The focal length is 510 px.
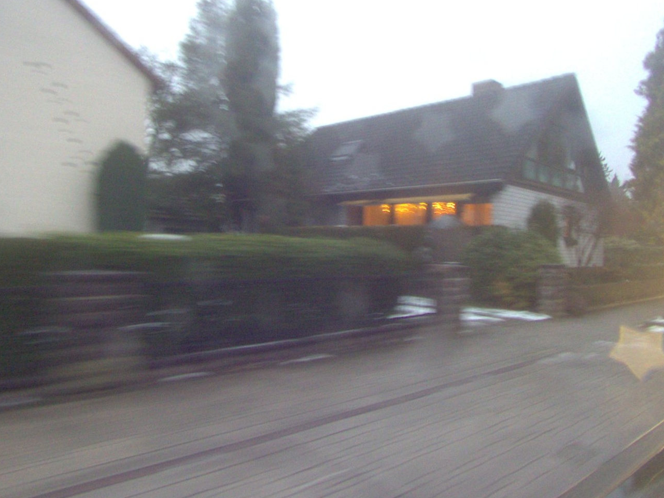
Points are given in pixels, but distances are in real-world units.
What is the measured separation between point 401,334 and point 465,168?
35.7ft

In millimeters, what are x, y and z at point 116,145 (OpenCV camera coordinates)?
(-6649, -3063, 15430)

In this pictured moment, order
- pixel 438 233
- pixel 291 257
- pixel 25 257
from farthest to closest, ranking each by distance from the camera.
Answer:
pixel 438 233 → pixel 291 257 → pixel 25 257

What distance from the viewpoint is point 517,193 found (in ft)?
57.2

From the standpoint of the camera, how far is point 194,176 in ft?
77.8

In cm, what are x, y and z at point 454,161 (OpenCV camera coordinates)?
(427, -296, 1851)

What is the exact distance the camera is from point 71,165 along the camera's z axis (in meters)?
15.6

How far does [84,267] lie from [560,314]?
10533 mm

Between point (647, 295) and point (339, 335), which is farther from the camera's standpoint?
point (647, 295)

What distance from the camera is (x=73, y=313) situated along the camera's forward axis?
4601 millimetres

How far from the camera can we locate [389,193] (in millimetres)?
19067

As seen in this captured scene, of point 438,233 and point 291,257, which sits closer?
point 291,257

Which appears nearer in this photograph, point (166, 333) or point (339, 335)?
point (166, 333)

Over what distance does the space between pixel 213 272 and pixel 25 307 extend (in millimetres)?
2007

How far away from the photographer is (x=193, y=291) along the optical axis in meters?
5.79

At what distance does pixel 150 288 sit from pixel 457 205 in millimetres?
14890

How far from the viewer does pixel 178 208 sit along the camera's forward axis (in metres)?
27.3

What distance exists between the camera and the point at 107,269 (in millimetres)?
5097

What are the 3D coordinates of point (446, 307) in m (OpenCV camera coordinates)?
(1.94, 0.97, 8.97)

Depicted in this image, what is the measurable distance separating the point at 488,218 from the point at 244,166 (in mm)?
12547

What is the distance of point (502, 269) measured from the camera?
1304cm

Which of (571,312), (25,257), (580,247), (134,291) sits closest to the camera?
(25,257)

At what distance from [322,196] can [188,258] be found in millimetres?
15076
